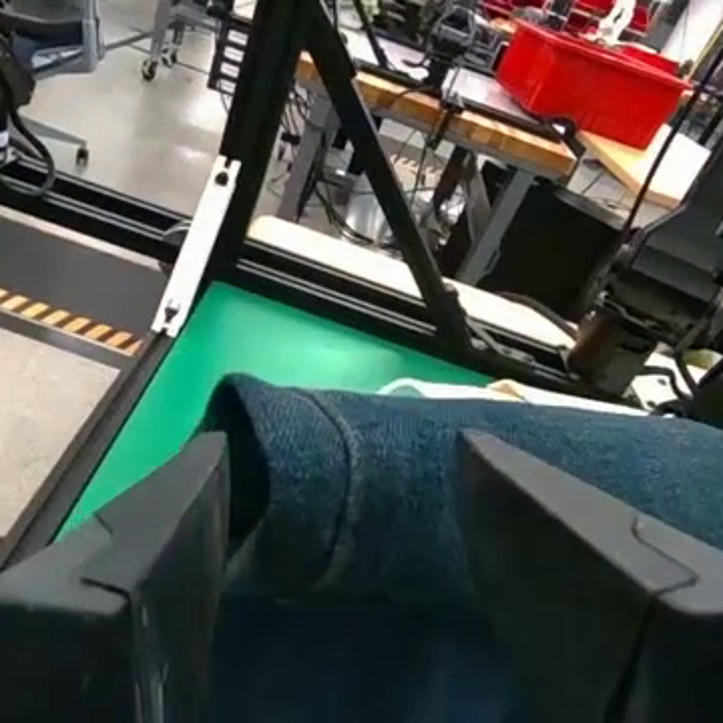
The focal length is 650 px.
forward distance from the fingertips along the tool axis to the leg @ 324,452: 0.040 metres
